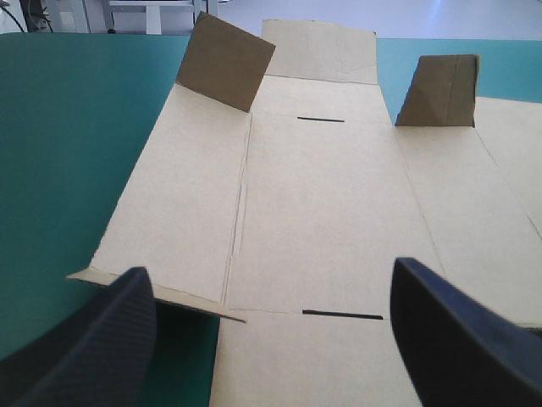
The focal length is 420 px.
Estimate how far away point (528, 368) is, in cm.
6.6
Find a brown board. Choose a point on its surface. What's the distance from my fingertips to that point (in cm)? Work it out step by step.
Where the fingertips would meet: pixel (273, 292), depth ≈ 12.0 cm
Brown board: pixel (226, 59), depth ≈ 50.6 cm
Forward = object depth - fingertip depth = 50.6 - 12.0 = 38.6 cm
Right of the fingertips ≈ -5.1 cm
Down from the fingertips ≈ -18.0 cm
Straight-line distance = sqrt(forward^2 + right^2 + down^2) = sqrt(38.6^2 + (-5.1)^2 + (-18.0)^2) = 42.9 cm
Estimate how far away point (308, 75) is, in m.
0.620
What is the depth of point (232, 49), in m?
0.500
